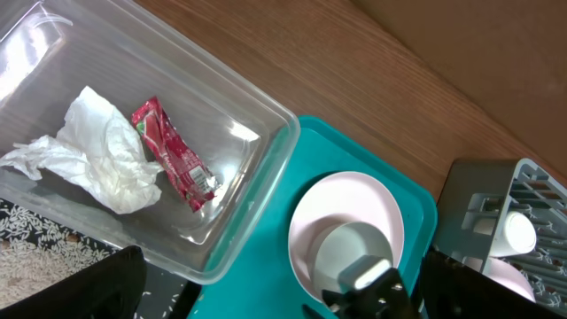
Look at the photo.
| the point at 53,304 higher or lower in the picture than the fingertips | lower |
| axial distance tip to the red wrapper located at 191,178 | 209 mm |
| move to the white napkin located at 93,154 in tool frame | 191 mm to the left / 48 mm down / 187 mm forward |
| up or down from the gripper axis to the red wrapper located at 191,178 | down |
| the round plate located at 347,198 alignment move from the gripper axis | 91 mm to the right / 163 mm down |
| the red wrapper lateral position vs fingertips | 104 mm to the left |
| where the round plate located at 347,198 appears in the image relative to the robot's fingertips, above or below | above |
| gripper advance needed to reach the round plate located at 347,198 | 282 mm |
